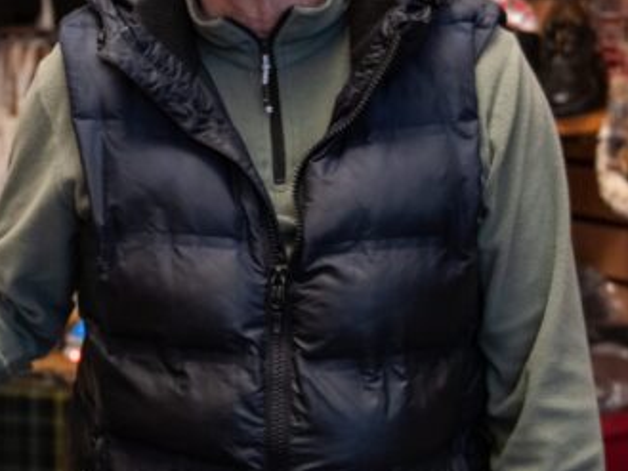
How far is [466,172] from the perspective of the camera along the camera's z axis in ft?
5.86

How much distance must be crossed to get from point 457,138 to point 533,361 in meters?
0.26

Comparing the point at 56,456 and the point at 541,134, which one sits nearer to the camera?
the point at 541,134

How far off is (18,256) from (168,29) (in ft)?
1.04

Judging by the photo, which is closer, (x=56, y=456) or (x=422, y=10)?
(x=422, y=10)

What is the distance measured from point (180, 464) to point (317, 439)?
0.16 metres

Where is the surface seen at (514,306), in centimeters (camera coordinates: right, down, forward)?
(22, 8, 182)

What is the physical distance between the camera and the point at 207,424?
1.74m

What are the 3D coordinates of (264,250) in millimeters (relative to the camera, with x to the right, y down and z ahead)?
(-52, 16, 1752)

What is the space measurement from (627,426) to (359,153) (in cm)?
216

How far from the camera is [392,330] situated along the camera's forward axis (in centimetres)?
176

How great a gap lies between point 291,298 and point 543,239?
0.29 meters

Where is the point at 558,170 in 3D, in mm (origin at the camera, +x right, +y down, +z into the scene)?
(270, -72, 1843)

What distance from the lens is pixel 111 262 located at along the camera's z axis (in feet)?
5.95

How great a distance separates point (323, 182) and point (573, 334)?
1.07 feet

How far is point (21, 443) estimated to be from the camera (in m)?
3.55

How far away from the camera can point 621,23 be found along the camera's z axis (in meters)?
4.33

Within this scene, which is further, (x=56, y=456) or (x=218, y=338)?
(x=56, y=456)

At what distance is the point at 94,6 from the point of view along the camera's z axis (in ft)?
6.18

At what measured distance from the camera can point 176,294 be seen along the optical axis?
1.76 meters

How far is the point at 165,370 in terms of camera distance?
1.78m
